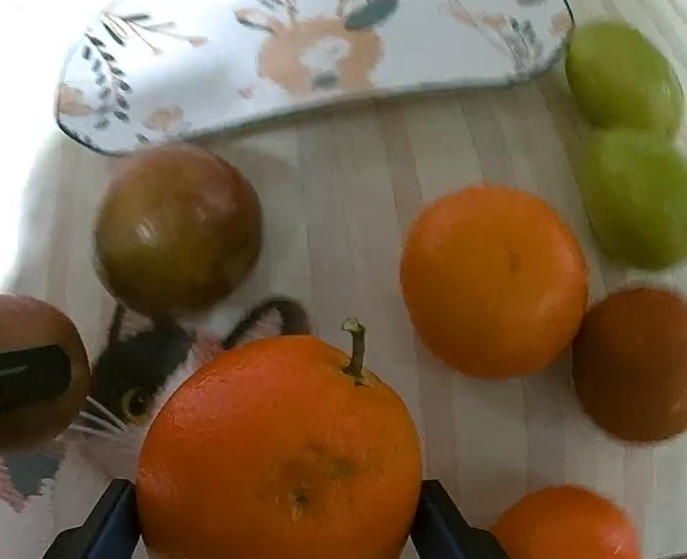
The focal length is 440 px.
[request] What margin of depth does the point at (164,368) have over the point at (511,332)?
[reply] ~5.1 centimetres
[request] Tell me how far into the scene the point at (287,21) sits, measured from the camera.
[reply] ~20.1 centimetres
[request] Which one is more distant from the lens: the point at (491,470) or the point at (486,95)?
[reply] The point at (486,95)
